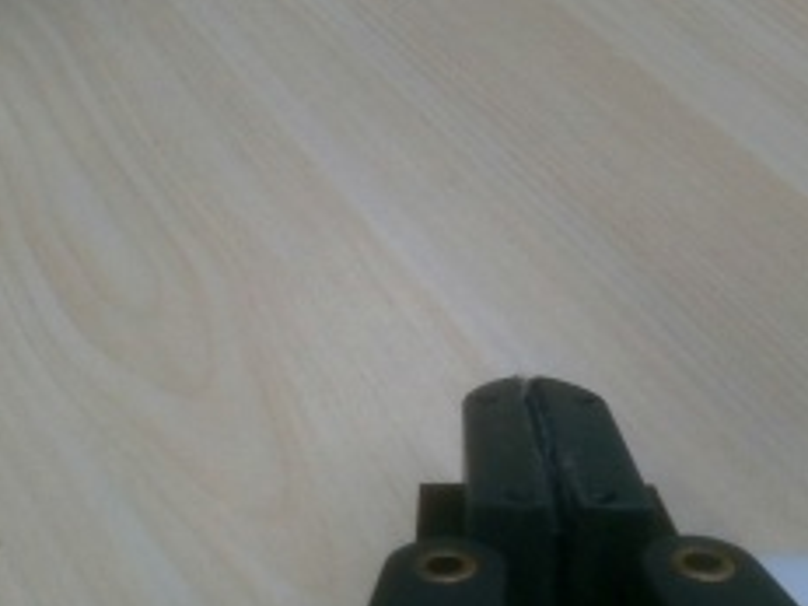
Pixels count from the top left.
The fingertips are 2.5 cm off the table.
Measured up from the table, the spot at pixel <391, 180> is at 0.0 cm.
